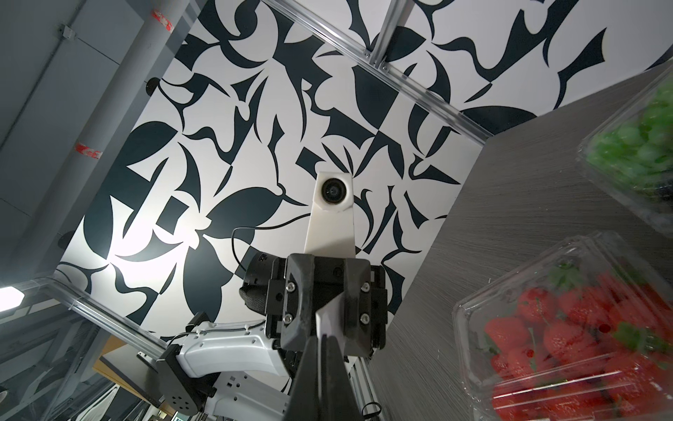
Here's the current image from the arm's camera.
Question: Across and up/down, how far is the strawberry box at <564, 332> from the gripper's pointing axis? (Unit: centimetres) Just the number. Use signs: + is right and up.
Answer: (24.3, -11.9)

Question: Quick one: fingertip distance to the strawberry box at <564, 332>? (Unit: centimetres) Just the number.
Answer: 28.9

